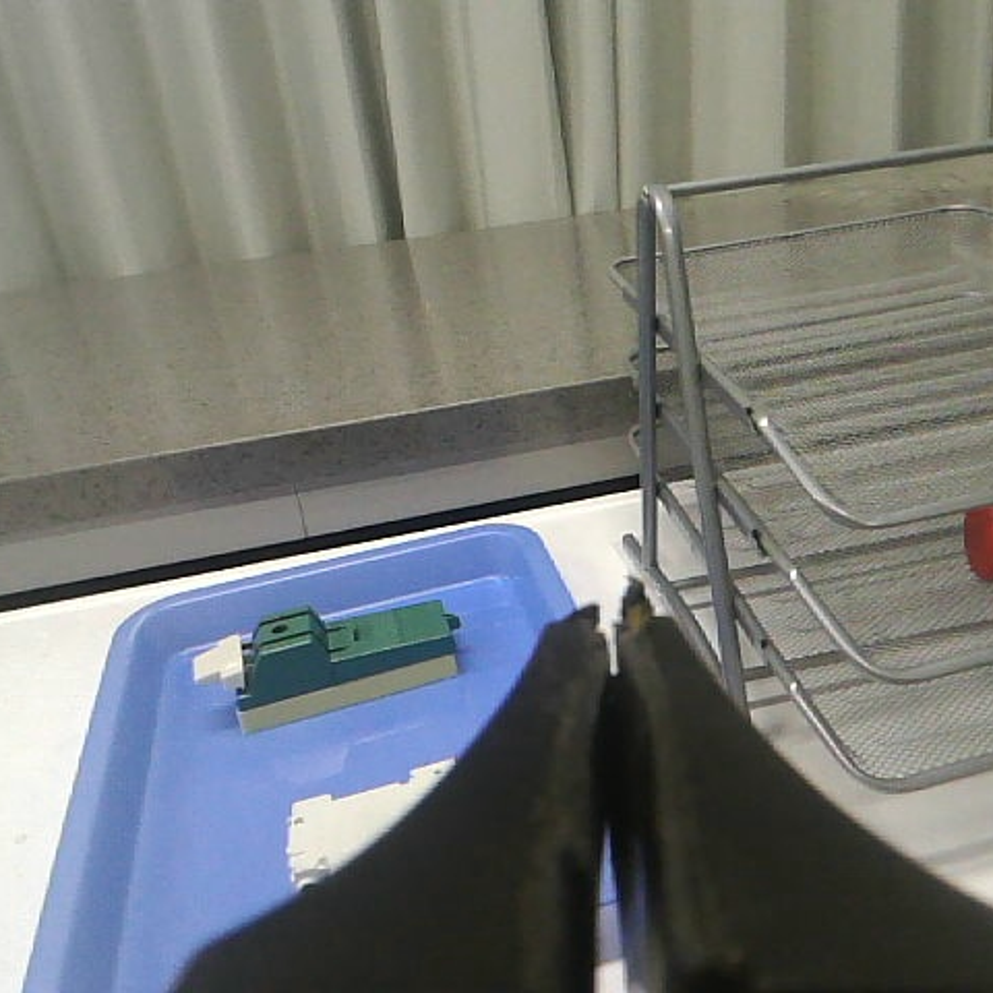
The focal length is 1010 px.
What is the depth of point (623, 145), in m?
1.325
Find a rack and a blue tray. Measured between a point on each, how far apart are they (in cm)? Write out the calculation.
Rack: pixel (865, 381), depth ≈ 52.9 cm
Blue tray: pixel (176, 826), depth ≈ 49.2 cm
Difference across the image ≈ 40.5 cm
Depth difference = 52.9 − 49.2 = 3.7 cm
Distance = √(difference across the image² + depth difference²) = √(40.5² + 3.7²) = 40.7 cm
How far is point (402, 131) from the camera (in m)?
1.256
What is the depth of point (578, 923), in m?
0.071
